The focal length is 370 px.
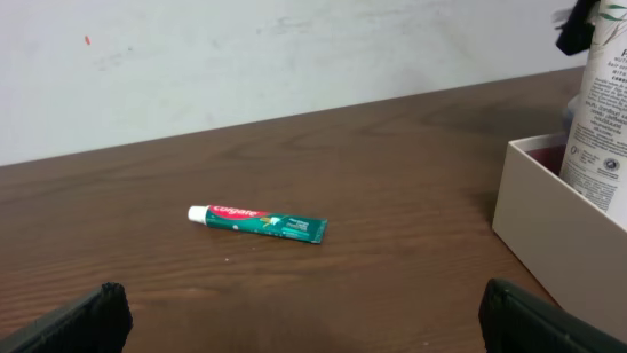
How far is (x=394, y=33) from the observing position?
0.583 m

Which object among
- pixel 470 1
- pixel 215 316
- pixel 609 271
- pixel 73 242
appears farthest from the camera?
pixel 470 1

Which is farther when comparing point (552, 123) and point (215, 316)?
point (552, 123)

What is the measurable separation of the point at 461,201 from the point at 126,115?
50.3cm

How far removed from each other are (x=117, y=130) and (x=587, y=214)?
60.9cm

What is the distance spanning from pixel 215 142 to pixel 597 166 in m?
0.471

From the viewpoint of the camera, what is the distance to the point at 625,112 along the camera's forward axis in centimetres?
21.7

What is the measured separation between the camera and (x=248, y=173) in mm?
485

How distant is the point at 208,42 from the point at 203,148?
157 millimetres

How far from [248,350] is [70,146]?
50.1 cm

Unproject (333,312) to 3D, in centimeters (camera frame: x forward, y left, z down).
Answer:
(29.6, -1.5, 10.7)

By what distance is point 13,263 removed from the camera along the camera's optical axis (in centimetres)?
37.8

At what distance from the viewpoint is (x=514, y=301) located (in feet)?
0.277

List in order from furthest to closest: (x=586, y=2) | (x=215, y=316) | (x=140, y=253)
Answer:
(x=140, y=253) > (x=215, y=316) > (x=586, y=2)

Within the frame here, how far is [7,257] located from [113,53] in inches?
12.00

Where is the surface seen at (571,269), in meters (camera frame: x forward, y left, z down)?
(0.257, -0.173, 0.063)

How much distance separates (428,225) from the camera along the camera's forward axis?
14.58 inches

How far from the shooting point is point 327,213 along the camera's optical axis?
399 mm

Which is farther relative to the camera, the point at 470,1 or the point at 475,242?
the point at 470,1

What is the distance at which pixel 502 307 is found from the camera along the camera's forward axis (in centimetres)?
8.8

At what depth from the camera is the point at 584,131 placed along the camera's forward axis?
23.7 cm

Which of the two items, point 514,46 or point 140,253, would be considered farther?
point 514,46

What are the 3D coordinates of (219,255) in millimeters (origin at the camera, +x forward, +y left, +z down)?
(362, 93, 77)
